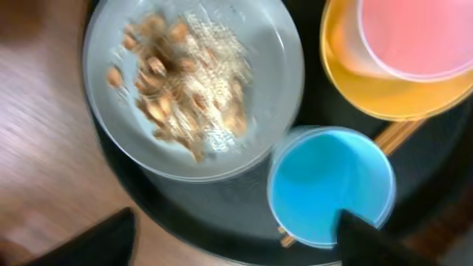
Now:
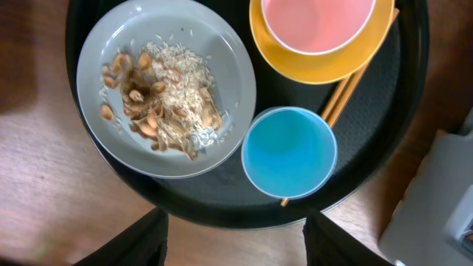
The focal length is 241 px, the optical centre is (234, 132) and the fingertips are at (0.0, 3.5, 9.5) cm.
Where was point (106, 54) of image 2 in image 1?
[135, 9]
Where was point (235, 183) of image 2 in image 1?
[238, 204]
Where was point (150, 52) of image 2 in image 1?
[189, 25]
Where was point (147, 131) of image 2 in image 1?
[154, 113]
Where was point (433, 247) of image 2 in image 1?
out of view
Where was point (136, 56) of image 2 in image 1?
[171, 24]
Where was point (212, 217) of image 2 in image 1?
[201, 238]
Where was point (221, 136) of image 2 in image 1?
[239, 145]
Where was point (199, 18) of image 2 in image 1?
[257, 2]
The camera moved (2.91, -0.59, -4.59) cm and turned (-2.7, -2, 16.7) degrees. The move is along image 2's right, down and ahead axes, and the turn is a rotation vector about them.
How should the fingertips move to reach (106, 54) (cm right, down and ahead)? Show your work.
Match in image 1: (135, 9)
Lens distortion: small
Corrected for the turn = (135, 9) rotated by (2.7, 2, -16.7) degrees = (110, 30)
Shift in y = 30 - 54 = -24 px
Pixels from centre = 30 - 132 = -102 px
Depth = (focal length * move down - pixels from centre * move ahead) / shift = (241 * (-0.59) - (-102) * (-4.59)) / (-24) = (-142.19 - 468.18) / (-24) = -610.37 / (-24) = 25.4 cm
Right of the camera = (x - centre x) * depth / focal length = (106 - 234) * 25.4 / 241 = -13.5 cm
Down from the camera = (y - centre y) * depth / focal length = (54 - 132) * 25.4 / 241 = -8.2 cm
Offset = (right, down, depth) - fingertips = (-13.5, -8.2, 25.4) - (0.0, 3.5, 9.5) = (-13.5, -11.7, 15.9) cm
If I closed now, would that point be between the fingertips? no
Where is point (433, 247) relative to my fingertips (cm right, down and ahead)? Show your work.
Match in image 1: out of view, so can't triangulate
Depth ~ 24.2 cm
Right of the camera ~ 20.3 cm
Down from the camera ~ 11.8 cm
Offset = (right, down, depth) - fingertips = (20.3, 11.8, 24.2) - (0.0, 3.5, 9.5) = (20.3, 8.3, 14.7) cm
If I closed now, would that point be between the fingertips? no
